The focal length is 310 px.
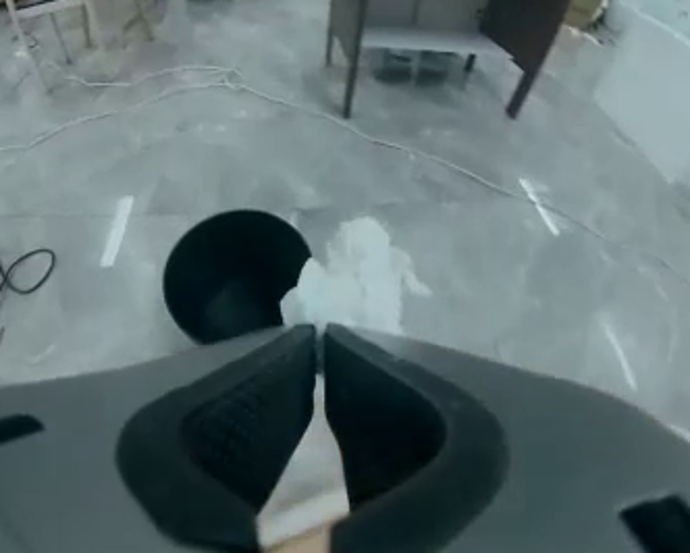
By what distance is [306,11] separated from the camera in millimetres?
1444

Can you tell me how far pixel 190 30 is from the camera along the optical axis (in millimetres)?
1206

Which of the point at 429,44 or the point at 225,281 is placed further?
the point at 429,44

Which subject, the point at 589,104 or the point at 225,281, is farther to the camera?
the point at 589,104

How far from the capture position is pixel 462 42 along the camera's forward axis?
38.48 inches

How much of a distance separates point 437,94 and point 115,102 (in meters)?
1.309

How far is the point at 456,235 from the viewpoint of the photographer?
0.804 m

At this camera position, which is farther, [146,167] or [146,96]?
[146,96]

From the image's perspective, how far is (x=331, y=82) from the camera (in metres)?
1.070

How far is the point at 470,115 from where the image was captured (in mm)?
1071

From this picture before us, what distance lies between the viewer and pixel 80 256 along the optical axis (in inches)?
24.59

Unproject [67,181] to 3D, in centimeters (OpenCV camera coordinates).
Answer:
(-82.3, -22.2, 70.1)

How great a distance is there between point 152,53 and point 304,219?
1235 millimetres

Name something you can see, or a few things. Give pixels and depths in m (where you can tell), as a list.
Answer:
- tissue [358, 262]
- bin [229, 271]: 0.597 m

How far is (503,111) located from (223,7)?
1.814 m

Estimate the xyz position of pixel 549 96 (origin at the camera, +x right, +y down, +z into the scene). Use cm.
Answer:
(106.7, -82.3, 125.7)

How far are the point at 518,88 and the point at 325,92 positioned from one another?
784mm

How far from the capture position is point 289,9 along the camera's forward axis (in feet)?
4.733
